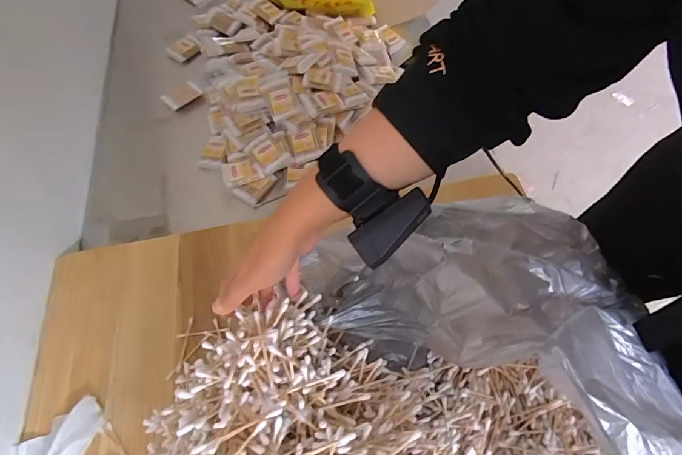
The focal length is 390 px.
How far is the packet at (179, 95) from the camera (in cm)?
86.3
